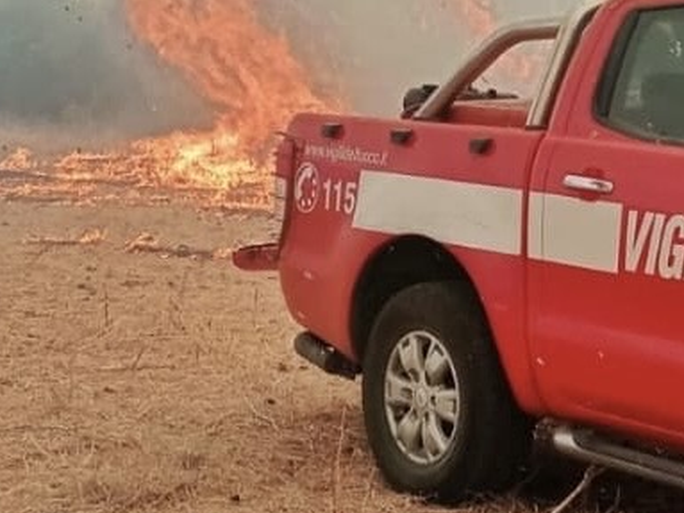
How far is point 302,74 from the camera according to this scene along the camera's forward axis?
16.2 m

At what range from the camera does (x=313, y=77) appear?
636 inches

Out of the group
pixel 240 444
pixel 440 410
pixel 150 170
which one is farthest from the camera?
pixel 150 170

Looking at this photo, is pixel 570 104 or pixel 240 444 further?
pixel 240 444

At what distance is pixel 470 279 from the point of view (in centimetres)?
492

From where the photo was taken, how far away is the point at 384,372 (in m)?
5.28

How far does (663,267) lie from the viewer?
409cm

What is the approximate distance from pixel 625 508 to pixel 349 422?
5.59 feet

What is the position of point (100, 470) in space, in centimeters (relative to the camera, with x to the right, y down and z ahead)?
(-84, 75, 570)

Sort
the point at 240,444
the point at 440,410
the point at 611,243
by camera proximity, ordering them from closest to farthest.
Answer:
1. the point at 611,243
2. the point at 440,410
3. the point at 240,444

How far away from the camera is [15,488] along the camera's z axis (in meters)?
5.49

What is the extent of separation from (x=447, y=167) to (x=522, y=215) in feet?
1.37

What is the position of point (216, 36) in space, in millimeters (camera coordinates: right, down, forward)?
(-1304, -2311, 16641)

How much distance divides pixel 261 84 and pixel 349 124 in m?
10.9

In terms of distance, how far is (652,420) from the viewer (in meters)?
4.19

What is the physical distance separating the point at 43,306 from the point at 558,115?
208 inches

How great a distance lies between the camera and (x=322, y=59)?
16.2 meters

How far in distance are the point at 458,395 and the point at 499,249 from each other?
1.74 ft

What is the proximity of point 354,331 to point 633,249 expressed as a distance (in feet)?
4.83

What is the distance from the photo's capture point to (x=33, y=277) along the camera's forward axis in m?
10.4

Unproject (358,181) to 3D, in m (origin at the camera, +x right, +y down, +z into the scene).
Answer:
(0.06, -0.26, 5.36)

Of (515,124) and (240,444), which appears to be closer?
(515,124)

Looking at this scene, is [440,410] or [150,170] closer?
[440,410]
